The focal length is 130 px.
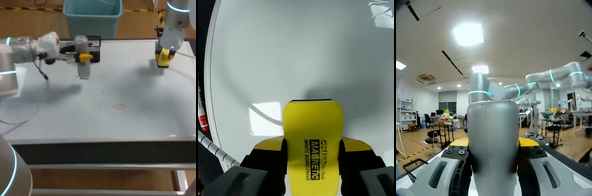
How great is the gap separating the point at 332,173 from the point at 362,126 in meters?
0.091

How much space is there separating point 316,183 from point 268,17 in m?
0.214

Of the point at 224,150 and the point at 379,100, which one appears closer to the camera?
the point at 379,100

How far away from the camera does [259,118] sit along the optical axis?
17.1 cm

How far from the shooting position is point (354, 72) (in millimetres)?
152

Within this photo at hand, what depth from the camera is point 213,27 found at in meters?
0.171

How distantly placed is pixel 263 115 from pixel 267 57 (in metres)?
0.077

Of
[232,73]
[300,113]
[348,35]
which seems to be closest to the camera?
[300,113]

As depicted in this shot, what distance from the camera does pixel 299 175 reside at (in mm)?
99

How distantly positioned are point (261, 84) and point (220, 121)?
0.320 feet

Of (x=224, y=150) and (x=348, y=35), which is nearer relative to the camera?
(x=348, y=35)

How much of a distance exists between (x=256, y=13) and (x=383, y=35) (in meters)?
0.200

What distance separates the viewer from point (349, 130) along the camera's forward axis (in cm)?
15.9

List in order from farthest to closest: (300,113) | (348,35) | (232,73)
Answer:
(232,73)
(348,35)
(300,113)

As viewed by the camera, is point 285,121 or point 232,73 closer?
point 285,121

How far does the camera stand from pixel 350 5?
14.3cm

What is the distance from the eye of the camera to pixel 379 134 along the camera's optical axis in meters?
0.154

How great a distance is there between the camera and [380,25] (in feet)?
0.461

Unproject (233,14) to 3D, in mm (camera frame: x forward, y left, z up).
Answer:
(165, 114, 137)

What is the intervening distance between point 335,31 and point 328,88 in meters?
0.080

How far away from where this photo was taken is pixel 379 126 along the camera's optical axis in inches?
6.05

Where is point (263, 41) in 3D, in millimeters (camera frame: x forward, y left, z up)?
(163, 48, 77)

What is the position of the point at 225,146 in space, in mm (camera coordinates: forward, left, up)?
(183, 121, -84)
